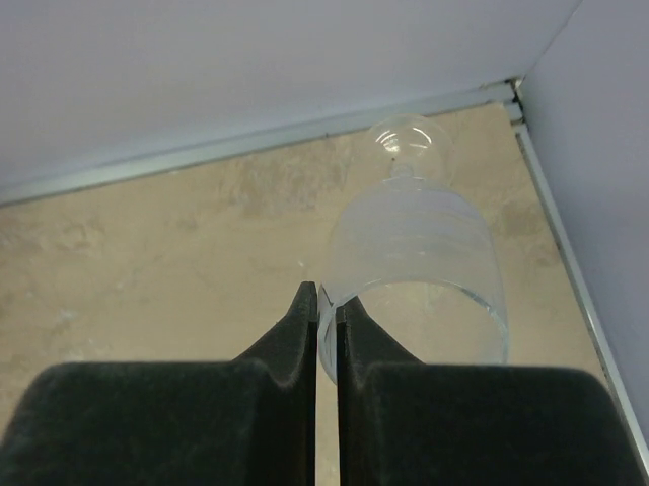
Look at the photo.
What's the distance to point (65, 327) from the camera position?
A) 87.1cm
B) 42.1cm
B
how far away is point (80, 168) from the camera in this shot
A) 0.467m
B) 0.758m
A
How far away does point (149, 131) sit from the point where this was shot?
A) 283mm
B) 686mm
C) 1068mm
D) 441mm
D
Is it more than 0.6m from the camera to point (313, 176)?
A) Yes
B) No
B
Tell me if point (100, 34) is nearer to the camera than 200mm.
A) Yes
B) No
B
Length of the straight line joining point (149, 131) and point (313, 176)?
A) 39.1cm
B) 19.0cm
B
